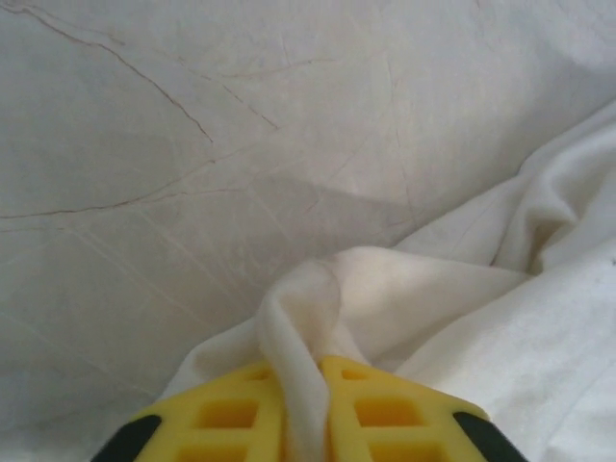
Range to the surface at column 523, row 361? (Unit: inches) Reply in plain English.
Seen from the camera, the surface at column 523, row 361 lies at a depth of 3.9 in.
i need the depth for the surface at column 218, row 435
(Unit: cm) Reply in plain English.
The camera sees the surface at column 218, row 435 at a depth of 5.8 cm.
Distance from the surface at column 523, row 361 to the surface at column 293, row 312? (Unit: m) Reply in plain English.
The distance from the surface at column 293, row 312 to the surface at column 523, row 361 is 0.063 m.
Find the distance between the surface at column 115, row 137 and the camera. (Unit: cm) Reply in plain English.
From the lens, the surface at column 115, row 137 is about 7.9 cm away.
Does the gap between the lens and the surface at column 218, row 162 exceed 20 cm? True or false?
false
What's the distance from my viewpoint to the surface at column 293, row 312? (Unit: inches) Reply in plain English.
The estimated depth of the surface at column 293, row 312 from the camera is 3.4 in.
